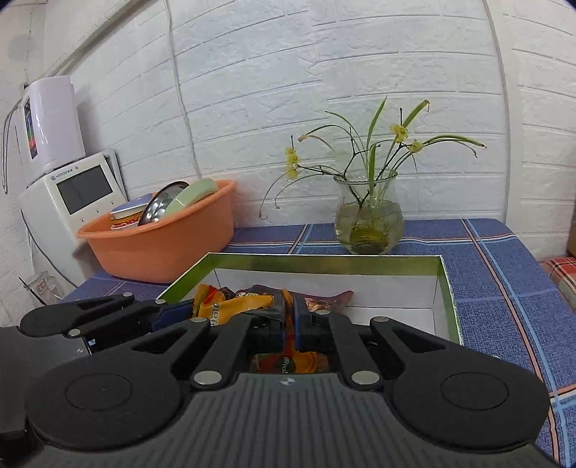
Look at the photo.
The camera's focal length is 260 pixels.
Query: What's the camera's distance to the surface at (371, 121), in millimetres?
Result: Roughly 402 mm from the viewpoint.
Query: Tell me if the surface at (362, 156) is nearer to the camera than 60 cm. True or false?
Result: True.
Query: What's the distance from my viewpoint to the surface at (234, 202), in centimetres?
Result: Roughly 59.9 cm.
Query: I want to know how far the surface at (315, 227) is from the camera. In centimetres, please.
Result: Somewhere near 53.9 cm.
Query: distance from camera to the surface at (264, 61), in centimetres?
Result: I'd estimate 44.0 cm.
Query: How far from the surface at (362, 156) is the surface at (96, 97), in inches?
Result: 31.1 in
